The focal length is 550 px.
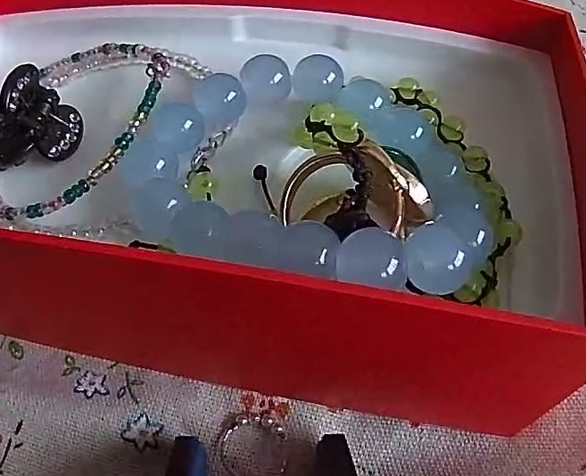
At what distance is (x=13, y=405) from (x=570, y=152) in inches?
5.70

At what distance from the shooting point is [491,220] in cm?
10.4

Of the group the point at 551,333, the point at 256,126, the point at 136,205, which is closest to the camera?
the point at 551,333

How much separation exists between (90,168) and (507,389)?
10.3 cm

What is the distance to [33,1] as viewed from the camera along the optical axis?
5.91 inches

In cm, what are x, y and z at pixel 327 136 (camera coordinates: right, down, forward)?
(0.7, -1.9, 10.3)

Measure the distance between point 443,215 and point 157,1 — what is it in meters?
0.106

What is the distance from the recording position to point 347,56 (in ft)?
0.449

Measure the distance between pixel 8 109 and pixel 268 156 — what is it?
0.064 m

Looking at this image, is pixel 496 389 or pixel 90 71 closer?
pixel 496 389

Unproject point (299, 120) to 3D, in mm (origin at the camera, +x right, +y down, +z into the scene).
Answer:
(2, -27, 125)

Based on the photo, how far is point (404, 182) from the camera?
3.76 inches

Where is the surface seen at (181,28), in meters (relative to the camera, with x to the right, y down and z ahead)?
(-0.031, -0.060, 0.146)

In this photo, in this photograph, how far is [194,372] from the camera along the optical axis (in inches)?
4.70

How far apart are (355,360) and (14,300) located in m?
0.075

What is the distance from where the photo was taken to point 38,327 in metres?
0.120

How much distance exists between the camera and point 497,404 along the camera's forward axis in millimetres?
101

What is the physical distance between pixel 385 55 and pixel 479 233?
62mm

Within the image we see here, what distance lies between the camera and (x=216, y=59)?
0.141 m

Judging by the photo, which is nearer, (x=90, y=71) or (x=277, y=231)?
(x=277, y=231)

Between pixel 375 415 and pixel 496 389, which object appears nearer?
pixel 496 389

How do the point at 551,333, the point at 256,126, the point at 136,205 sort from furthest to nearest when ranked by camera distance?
the point at 256,126, the point at 136,205, the point at 551,333

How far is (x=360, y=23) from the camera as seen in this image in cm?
13.8
